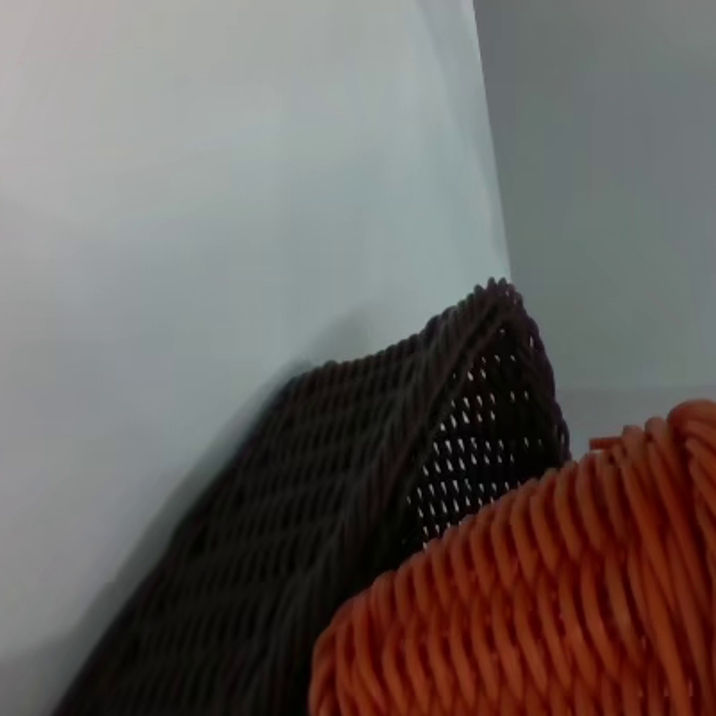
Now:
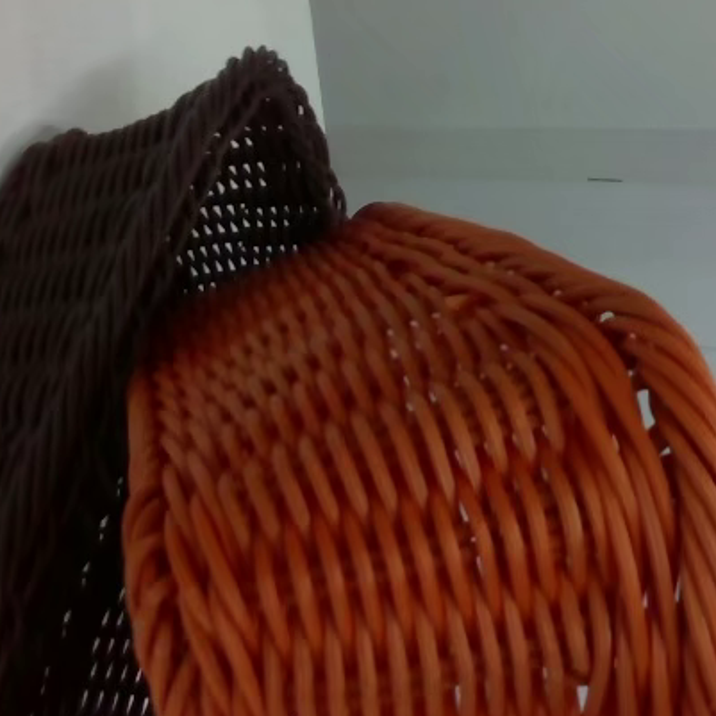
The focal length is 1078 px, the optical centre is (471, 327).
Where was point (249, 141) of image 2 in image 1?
[483, 373]
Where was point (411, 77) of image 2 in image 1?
[600, 344]
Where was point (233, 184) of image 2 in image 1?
[464, 417]
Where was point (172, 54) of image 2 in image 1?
[404, 306]
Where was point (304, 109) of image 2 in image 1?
[534, 341]
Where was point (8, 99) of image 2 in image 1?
[273, 338]
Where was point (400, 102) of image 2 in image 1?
[590, 368]
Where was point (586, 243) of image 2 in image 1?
out of view
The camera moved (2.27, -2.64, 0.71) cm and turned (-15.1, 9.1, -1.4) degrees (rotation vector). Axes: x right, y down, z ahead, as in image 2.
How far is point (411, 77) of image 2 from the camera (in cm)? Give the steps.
Same point in image 1: (600, 344)
Lens distortion: small
Without the rotation = (600, 344) rotated by (15.1, -9.1, 1.4) degrees = (432, 56)
Shift in x = 432 - 411 = 21 px
Pixels from centre = 432 - 471 = -39 px
Depth = (focal length * move right - pixels from centre * move ahead) / shift = (1078 * 2.27 - (-39) * 0.71) / 21 = (2447.06 - (-27.69)) / 21 = 2474.75 / 21 = 117.8 cm
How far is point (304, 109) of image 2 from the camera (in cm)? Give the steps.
Same point in image 1: (534, 341)
Lens distortion: small
Without the rotation = (534, 341) rotated by (15.1, -9.1, 1.4) degrees = (364, 50)
Shift in x = 364 - 304 = 60 px
Pixels from centre = 364 - 471 = -107 px
Depth = (focal length * move right - pixels from centre * move ahead) / shift = (1078 * 2.27 - (-107) * 0.71) / 60 = (2447.06 - (-75.97)) / 60 = 2523.03 / 60 = 42.1 cm
